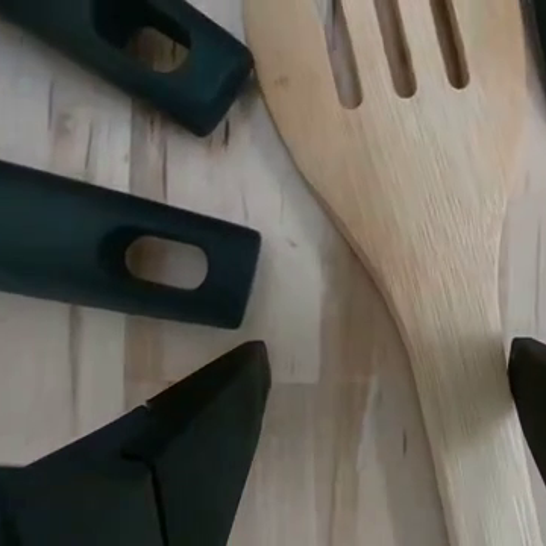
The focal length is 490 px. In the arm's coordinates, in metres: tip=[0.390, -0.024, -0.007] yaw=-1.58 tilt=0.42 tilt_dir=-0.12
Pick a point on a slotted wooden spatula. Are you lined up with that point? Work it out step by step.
Slotted wooden spatula: at (422, 199)
Where the gripper would land: (391, 353)
Offset right in the picture ≈ 0.006 m
Offset up in the picture ≈ 0.035 m
Picture right, in the arm's axes = (cos(yaw), sin(yaw)) = (cos(-1.58), sin(-1.58)) = (-0.009, -1.000)
Picture up, in the arm's axes = (-sin(yaw), cos(yaw)) = (1.000, -0.009)
Move = offset right × picture right + offset up × picture up = 0.006 × (-0.009, -1.000) + 0.035 × (1.000, -0.009) = (0.035, -0.006) m
Target = tip + move = (0.390, -0.024) + (0.035, -0.006) = (0.425, -0.030) m
Length of the move = √(0.035² + (-0.006)²) = 0.036 m
Lined up (within 0.02 m)? 0.036 ≥ 0.02, so no
